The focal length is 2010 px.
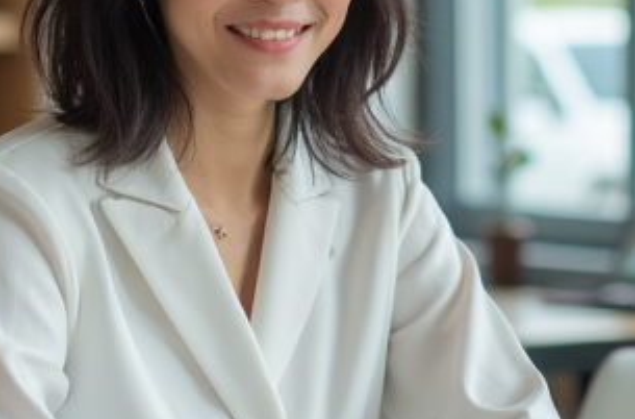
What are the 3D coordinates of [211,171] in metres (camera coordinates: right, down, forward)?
(-0.09, -0.03, 1.79)

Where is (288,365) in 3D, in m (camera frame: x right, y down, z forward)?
(-0.03, 0.13, 1.73)

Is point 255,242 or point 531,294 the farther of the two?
point 531,294

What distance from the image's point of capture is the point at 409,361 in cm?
182

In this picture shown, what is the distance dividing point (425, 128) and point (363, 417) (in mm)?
3002

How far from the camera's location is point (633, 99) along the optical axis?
4.16 m

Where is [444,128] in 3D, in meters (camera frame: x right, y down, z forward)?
(0.30, -0.19, 4.75)

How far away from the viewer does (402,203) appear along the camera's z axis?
6.13ft

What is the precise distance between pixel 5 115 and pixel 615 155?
1696mm

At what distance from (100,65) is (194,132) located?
0.10 metres

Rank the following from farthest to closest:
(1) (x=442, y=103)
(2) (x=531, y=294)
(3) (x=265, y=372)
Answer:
(1) (x=442, y=103) → (2) (x=531, y=294) → (3) (x=265, y=372)

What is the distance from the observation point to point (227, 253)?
1.77m

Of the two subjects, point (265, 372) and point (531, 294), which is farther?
point (531, 294)

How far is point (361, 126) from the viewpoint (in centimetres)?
189

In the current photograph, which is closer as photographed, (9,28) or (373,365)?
(373,365)

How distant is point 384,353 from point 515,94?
2860mm

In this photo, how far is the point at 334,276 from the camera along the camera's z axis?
180cm

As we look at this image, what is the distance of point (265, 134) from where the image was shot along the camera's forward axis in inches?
72.1

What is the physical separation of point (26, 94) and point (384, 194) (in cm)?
327

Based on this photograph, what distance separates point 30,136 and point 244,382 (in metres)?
0.27

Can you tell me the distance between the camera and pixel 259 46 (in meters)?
1.70

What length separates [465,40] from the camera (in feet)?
15.5

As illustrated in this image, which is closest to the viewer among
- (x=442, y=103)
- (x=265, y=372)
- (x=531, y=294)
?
(x=265, y=372)
